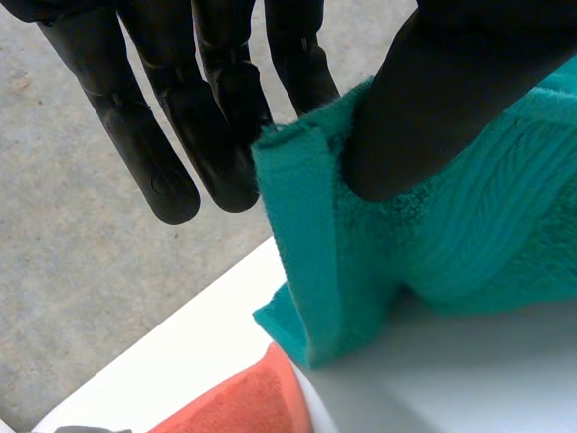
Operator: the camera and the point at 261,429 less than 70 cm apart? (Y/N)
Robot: Y
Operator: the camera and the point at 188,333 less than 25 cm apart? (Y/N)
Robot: N
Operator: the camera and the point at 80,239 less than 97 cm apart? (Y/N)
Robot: Y
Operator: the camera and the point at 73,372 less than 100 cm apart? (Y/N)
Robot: Y
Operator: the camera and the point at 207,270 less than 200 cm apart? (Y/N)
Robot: Y
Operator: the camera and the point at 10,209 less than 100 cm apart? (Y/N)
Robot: Y
